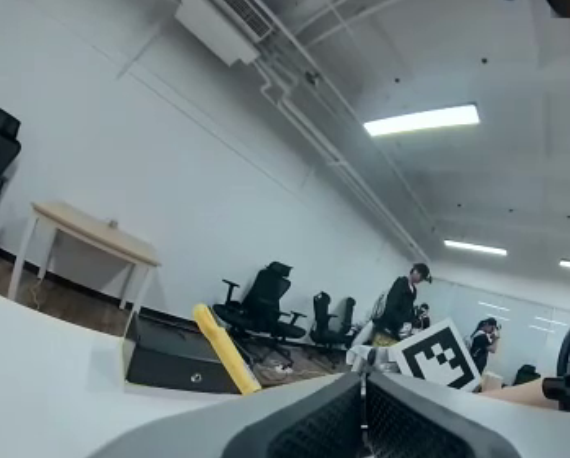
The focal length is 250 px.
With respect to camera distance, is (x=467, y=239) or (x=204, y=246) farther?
(x=467, y=239)

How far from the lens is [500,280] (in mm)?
3833

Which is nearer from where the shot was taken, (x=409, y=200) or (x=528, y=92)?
(x=528, y=92)

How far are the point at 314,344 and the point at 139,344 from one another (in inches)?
164.94

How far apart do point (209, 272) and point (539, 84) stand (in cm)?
434.9

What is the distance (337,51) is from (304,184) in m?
1.90

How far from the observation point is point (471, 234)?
468.6 centimetres

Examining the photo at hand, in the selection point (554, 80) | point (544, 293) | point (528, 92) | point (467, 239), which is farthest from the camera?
point (467, 239)

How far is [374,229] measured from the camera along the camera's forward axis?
4.87 metres

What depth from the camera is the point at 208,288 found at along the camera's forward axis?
3190 millimetres

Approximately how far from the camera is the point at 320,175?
3997 mm

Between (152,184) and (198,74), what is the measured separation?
1.37 metres

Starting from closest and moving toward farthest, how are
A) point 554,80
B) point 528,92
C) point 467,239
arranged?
point 554,80 < point 528,92 < point 467,239

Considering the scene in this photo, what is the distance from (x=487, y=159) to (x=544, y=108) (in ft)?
4.09

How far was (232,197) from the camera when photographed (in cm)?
327.8

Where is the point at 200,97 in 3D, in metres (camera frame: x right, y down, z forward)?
(-1.062, -1.546, 2.893)

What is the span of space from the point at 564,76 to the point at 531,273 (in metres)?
4.15

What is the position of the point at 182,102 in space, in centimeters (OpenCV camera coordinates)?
(-122.9, -143.6, 278.8)

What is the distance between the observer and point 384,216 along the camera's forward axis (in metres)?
4.48

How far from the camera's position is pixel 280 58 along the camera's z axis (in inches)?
105.15

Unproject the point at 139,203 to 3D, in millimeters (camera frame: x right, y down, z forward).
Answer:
(-1590, -289, 2700)

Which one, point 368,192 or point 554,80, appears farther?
point 368,192

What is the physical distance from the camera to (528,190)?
2.68m
